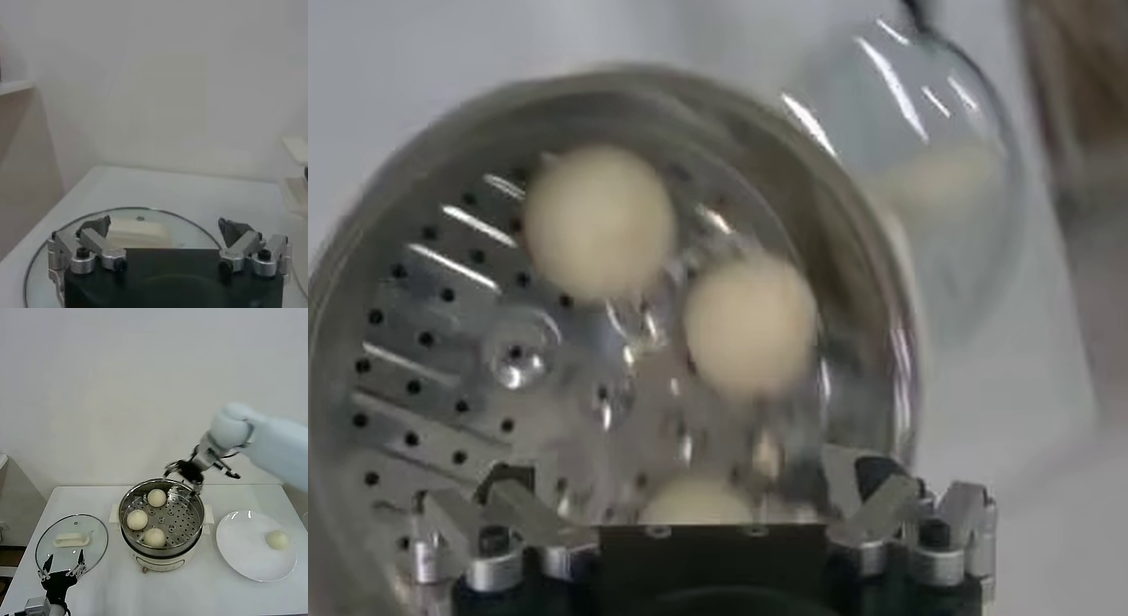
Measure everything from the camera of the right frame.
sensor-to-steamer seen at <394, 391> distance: 312 mm
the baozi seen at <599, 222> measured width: 73 mm
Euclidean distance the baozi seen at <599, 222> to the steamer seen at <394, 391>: 124 mm
